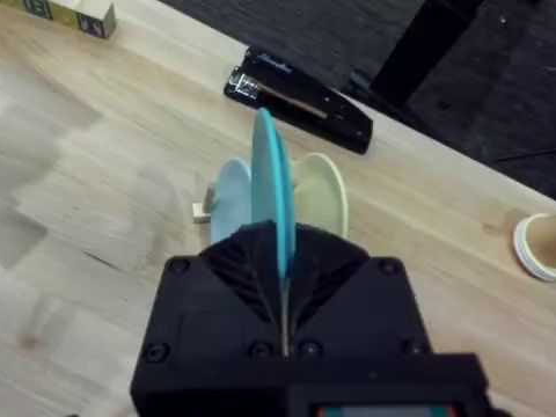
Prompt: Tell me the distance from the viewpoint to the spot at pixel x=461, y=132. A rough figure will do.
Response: 177 centimetres.

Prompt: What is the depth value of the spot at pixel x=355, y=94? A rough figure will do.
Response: 169 centimetres.

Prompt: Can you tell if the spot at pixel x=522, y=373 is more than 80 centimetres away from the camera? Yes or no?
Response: No.

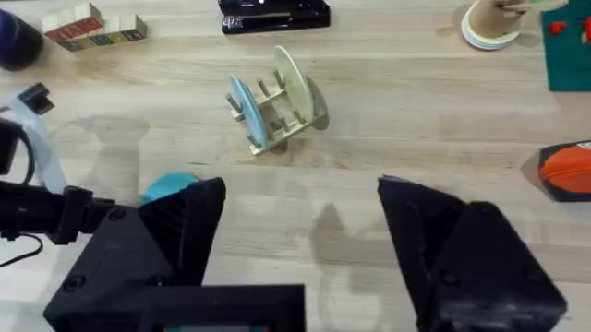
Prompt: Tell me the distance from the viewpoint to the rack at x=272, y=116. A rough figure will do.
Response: 53 centimetres.

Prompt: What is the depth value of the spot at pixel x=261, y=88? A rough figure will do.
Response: 50 centimetres.

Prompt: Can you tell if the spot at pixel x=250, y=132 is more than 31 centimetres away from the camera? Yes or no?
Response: Yes.

